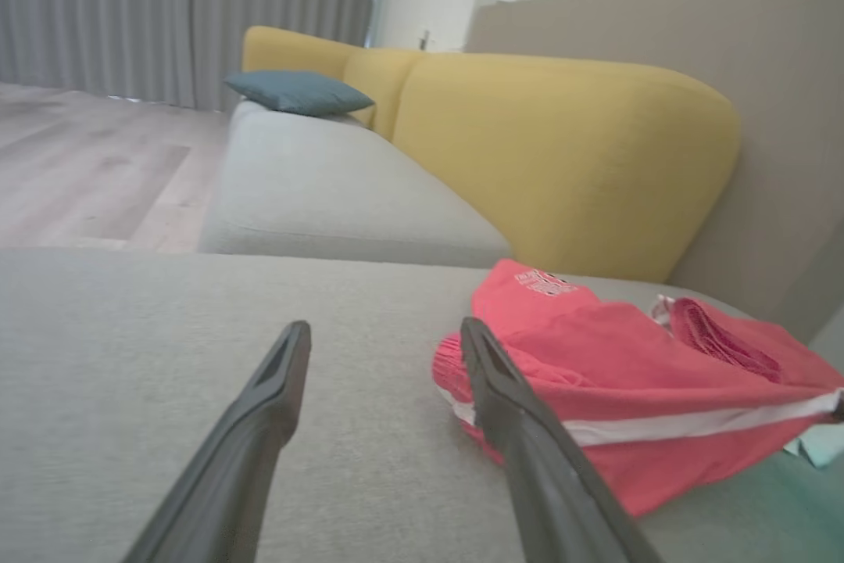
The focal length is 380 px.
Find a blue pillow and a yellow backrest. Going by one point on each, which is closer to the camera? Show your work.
Blue pillow: at (296, 92), depth ≈ 150.4 cm
Yellow backrest: at (563, 155), depth ≈ 69.1 cm
Compare the depths: 69.1 < 150.4
Answer: yellow backrest
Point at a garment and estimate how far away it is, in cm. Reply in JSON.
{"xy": [625, 368], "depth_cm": 26.0}
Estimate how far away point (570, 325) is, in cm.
26.9
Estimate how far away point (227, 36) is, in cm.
301.9
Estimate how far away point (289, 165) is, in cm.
78.9
